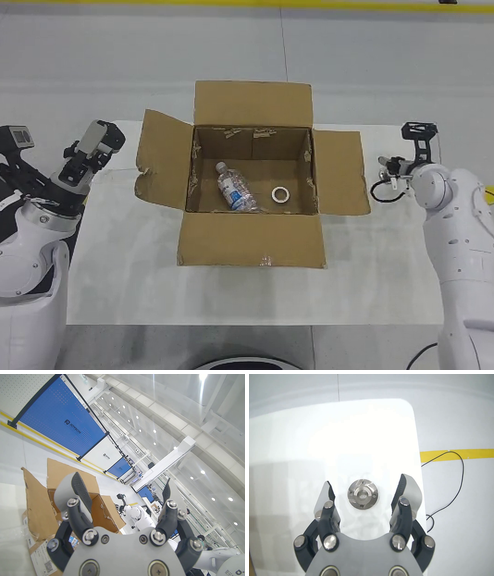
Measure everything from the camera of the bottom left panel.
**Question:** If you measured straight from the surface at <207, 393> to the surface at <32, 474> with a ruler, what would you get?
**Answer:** 8.50 metres.

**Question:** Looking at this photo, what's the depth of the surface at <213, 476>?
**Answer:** 6.86 metres.

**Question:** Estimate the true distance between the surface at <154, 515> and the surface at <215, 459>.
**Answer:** 6.55 metres.

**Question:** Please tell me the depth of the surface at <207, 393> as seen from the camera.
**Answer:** 4.67 metres.

